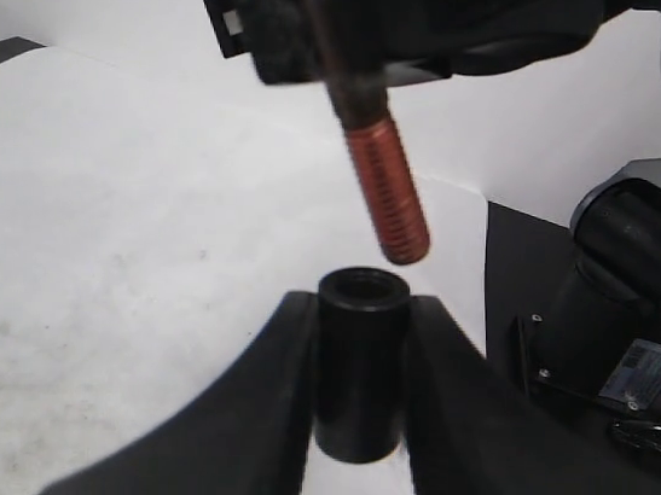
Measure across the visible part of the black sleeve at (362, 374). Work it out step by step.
Real size: about 3.6 cm
Edges: (360, 464), (365, 267)
Size in pixels = sqrt((365 - 360)^2 + (464 - 267)^2) = 197 px
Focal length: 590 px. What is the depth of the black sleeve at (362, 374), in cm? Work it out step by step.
Distance = focal length * real size / size in pixels = 590 * 3.6 / 197 = 10.8 cm
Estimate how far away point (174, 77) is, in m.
0.768
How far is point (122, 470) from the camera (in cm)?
6.2
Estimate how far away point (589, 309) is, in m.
0.433
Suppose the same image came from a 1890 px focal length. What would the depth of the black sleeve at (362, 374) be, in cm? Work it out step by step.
Distance = focal length * real size / size in pixels = 1890 * 3.6 / 197 = 34.5 cm
